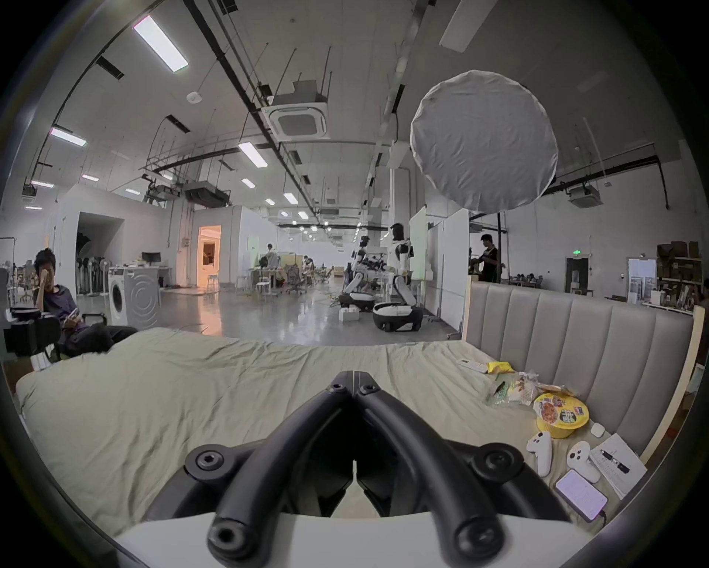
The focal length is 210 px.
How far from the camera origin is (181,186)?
477.2 centimetres

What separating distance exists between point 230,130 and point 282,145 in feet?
5.284

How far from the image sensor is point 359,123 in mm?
4593

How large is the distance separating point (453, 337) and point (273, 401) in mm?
2510

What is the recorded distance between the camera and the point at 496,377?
0.626 meters

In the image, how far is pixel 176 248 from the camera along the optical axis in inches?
205.46

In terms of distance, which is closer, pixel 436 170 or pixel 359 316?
pixel 436 170

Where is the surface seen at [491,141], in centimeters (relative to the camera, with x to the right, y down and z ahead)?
(68.8, -71.8, 74.3)

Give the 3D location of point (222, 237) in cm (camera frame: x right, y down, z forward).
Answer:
(-448.7, -157.7, 610.9)

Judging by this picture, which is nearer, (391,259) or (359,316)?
(391,259)

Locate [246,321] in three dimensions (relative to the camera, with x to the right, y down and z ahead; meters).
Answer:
(-1.805, 0.608, 3.148)

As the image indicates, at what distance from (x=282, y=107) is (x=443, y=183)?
277.6 centimetres

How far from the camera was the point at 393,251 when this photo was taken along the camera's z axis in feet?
9.484

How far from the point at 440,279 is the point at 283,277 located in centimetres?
457.2

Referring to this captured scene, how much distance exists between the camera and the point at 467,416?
455 mm

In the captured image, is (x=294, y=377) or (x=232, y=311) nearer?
(x=294, y=377)

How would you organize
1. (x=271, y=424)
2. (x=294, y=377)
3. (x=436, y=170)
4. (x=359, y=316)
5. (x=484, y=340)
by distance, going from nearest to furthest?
1. (x=271, y=424)
2. (x=294, y=377)
3. (x=484, y=340)
4. (x=436, y=170)
5. (x=359, y=316)

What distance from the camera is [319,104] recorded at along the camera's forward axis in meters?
2.227

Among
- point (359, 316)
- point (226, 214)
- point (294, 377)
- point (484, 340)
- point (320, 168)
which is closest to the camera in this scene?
point (294, 377)

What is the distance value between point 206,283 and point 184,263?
1.095 meters

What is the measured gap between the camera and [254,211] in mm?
6932

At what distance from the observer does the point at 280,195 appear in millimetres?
7048

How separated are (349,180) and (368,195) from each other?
975 millimetres
